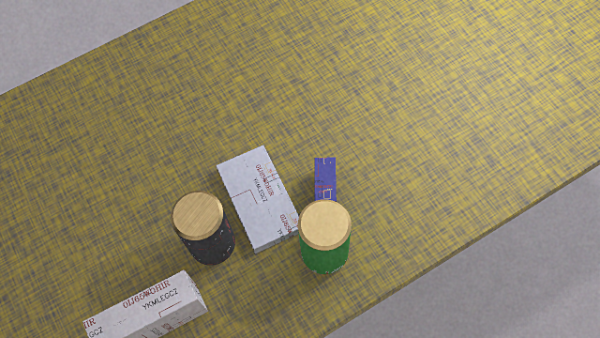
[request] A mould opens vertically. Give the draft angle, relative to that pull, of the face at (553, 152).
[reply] Approximately 90 deg
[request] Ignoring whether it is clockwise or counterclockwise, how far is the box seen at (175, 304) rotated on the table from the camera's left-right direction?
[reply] Approximately 28 deg
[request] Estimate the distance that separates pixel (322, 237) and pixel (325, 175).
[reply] Approximately 5.4 in
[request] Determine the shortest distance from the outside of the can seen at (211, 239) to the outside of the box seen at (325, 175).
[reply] Approximately 4.7 in
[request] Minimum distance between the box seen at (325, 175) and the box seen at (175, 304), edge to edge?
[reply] Approximately 7.7 in
